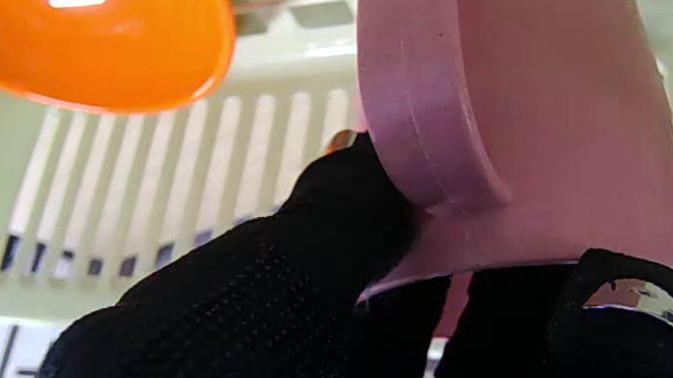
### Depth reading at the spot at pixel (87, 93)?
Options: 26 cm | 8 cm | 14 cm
26 cm

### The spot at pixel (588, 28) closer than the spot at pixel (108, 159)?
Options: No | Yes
Yes

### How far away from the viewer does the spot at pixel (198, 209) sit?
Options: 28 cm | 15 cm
28 cm

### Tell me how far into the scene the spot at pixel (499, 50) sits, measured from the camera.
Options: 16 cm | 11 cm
11 cm

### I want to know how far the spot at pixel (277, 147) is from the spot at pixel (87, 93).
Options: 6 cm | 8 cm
8 cm

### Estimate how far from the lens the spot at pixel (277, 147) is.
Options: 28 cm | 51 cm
28 cm

